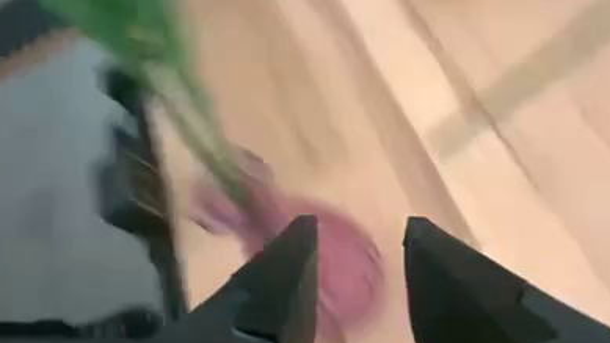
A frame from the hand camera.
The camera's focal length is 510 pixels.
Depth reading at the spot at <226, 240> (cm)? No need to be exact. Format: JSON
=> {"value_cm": 35}
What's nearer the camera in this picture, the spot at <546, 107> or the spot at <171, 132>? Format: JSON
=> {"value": "spot at <546, 107>"}
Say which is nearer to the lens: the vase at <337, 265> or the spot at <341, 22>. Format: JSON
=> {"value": "vase at <337, 265>"}
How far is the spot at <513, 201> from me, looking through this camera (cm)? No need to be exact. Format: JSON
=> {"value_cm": 30}
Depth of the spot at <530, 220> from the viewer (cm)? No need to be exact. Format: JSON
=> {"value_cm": 29}
